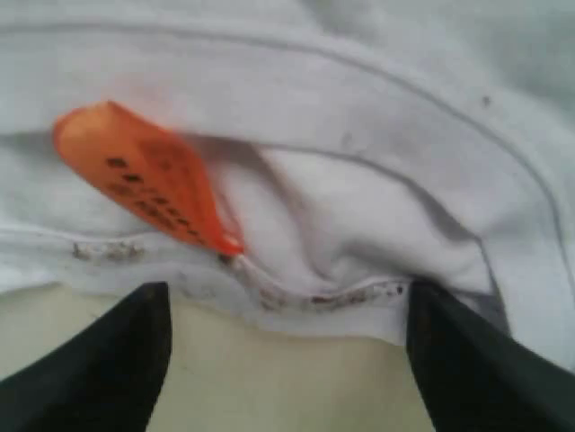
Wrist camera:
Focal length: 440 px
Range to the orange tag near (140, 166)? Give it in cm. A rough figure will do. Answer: 7
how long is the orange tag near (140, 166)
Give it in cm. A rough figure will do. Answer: 3
